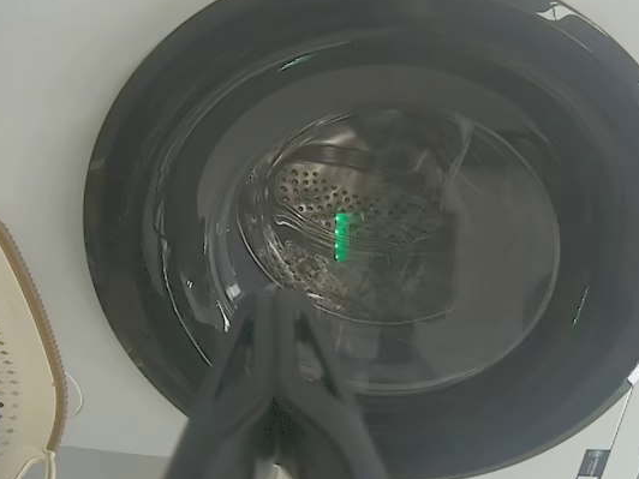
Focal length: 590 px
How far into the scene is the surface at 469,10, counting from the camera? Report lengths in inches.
Around 14.0 inches
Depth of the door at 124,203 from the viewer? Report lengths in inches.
Around 18.1 inches
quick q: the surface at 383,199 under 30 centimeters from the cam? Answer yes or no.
No
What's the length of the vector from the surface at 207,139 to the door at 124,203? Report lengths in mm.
Around 85 millimeters
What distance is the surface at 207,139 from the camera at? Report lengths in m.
Around 0.438 meters
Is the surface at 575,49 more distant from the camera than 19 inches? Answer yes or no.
No
